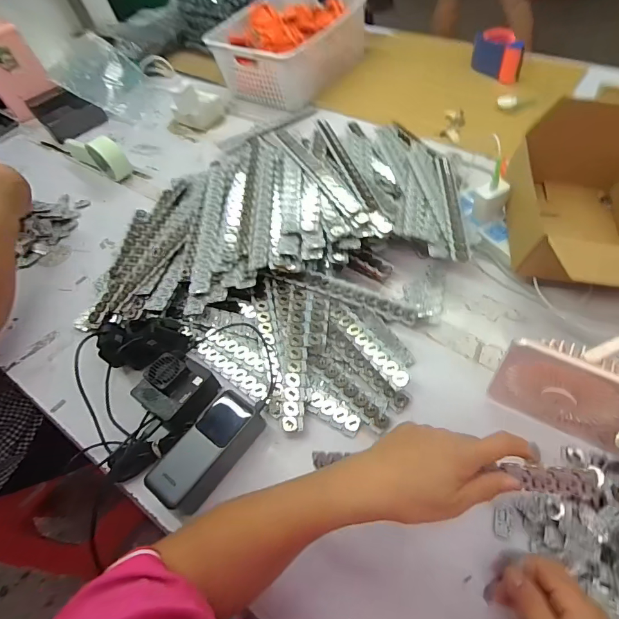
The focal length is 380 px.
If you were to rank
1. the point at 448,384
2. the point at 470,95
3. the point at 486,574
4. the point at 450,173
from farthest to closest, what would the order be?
the point at 470,95 → the point at 450,173 → the point at 448,384 → the point at 486,574

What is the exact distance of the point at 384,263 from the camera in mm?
576

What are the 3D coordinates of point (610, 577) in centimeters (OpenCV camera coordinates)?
(29.0, 25.8, 33.0)

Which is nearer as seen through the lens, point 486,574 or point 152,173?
point 486,574

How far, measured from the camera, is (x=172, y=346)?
0.565 m

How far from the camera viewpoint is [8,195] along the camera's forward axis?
0.659 meters

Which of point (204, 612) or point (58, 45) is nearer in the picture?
point (204, 612)

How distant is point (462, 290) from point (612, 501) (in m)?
0.309

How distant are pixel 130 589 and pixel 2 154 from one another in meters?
1.062

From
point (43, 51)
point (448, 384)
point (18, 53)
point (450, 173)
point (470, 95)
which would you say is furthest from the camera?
point (43, 51)

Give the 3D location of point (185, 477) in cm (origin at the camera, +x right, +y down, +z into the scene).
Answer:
(-13.0, 18.1, 42.5)

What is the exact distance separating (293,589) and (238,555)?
4.83 inches

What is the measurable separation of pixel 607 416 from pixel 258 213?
0.525m

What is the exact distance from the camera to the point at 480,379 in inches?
18.52

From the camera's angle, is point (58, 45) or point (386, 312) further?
point (58, 45)

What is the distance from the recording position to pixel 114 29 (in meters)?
1.079

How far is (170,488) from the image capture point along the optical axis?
41.8 centimetres

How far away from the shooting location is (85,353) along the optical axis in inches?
19.63

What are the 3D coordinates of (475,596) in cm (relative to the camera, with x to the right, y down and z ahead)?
(16.2, 27.7, 34.6)

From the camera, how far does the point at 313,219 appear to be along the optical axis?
56.1 cm

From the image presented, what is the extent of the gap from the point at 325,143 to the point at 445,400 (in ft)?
1.546

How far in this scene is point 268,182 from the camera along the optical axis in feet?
2.098

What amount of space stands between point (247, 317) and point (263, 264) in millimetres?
83
